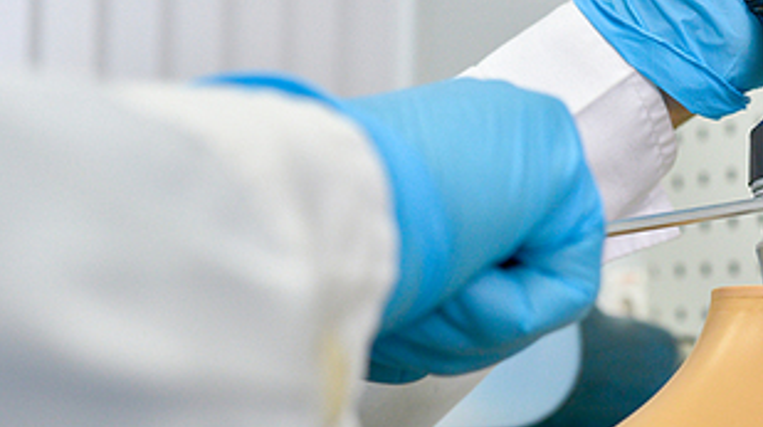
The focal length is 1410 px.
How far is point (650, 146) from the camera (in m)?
0.610
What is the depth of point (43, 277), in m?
0.307
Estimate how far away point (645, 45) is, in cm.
59.2
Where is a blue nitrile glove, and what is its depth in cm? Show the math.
Location: (475, 220)
Endpoints: (430, 87), (519, 349)
Size in the image = √((519 − 430)² + (349 − 87)²) = 277 px
Real size ≈ 8.5 cm
Depth = focal length × real size / size in the image = 1410 × 8.5 / 277 = 43.3 cm
